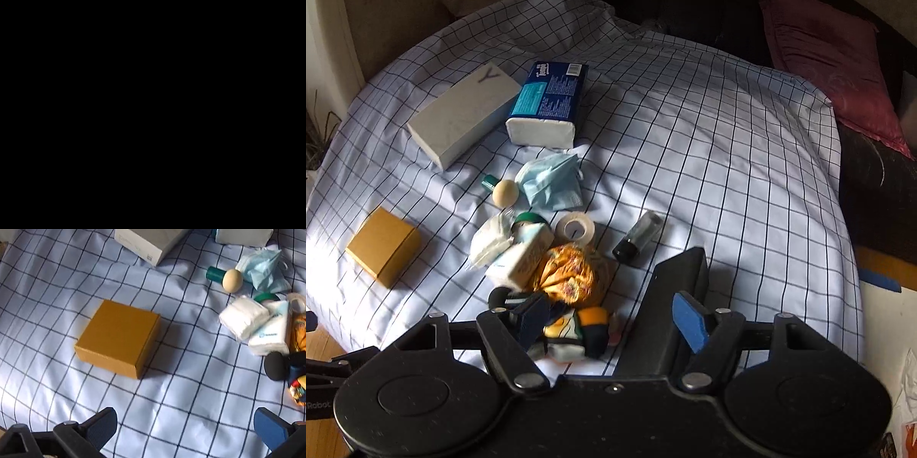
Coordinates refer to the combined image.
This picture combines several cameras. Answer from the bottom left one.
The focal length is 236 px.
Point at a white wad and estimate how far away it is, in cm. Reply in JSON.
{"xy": [242, 317], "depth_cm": 29.1}
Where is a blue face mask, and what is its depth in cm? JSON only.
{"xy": [264, 270], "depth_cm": 33.4}
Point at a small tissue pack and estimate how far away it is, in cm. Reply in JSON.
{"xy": [272, 331], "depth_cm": 27.8}
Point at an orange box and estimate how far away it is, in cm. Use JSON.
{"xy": [118, 338], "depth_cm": 27.1}
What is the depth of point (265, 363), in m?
0.276
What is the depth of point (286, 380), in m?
0.282
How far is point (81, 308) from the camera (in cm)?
33.4
